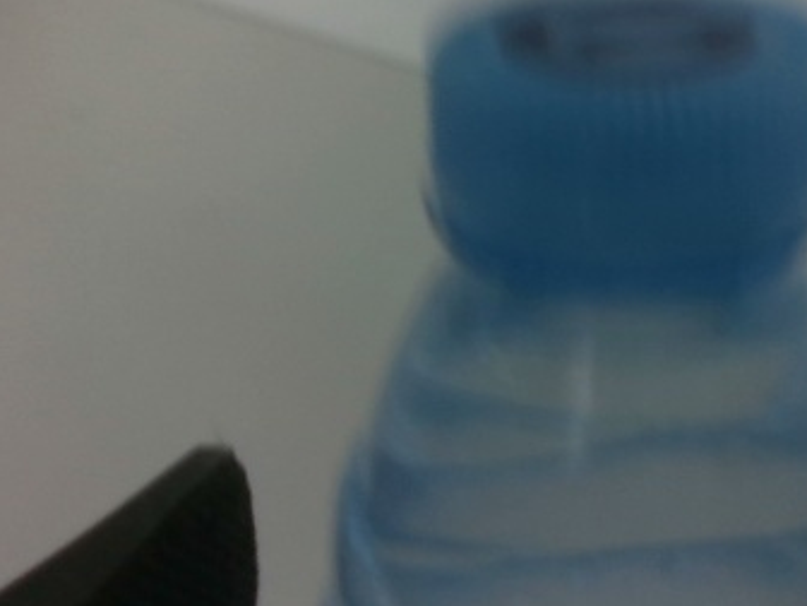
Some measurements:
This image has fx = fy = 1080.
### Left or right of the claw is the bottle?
right

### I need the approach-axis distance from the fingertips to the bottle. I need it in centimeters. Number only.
12.1

